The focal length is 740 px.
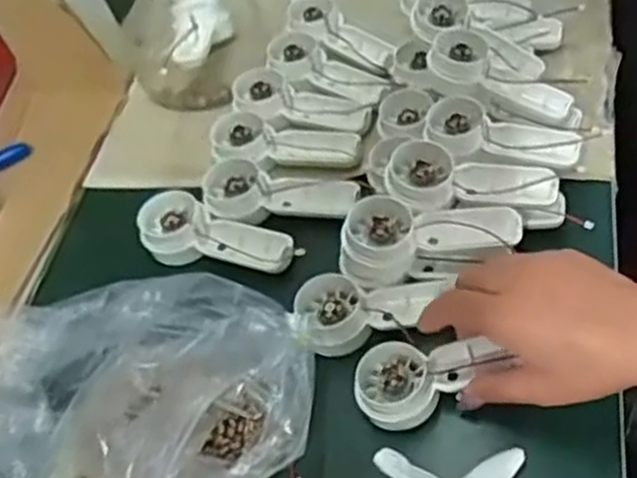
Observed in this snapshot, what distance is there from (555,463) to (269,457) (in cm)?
16.5

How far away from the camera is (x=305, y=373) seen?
442 millimetres

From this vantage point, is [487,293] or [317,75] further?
[317,75]

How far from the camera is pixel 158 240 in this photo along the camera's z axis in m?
0.545

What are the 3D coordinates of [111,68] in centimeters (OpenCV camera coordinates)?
(-16.6, -14.1, 70.2)

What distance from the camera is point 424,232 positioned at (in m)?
0.481

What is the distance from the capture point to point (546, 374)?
0.366 metres

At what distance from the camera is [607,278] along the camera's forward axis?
375 millimetres

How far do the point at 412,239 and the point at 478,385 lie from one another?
4.08 inches

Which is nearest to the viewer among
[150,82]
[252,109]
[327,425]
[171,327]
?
[327,425]

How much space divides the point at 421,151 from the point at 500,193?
2.33 inches

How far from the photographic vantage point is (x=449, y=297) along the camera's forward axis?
15.98 inches

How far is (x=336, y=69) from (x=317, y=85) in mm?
23

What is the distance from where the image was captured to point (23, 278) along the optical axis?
59.8cm

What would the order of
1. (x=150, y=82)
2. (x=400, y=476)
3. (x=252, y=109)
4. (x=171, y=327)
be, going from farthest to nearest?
(x=150, y=82) > (x=252, y=109) > (x=171, y=327) > (x=400, y=476)

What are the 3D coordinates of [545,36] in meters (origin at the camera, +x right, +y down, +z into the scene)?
(0.185, -0.166, 0.599)

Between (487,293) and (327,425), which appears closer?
(487,293)

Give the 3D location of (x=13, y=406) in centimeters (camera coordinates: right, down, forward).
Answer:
(-17.2, 9.9, 47.5)

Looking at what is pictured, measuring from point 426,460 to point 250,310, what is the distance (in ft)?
0.483

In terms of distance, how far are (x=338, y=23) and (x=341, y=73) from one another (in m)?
0.059

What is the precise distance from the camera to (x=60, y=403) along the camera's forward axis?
0.491 m

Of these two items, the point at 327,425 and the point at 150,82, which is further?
the point at 150,82

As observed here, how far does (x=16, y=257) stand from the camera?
606mm
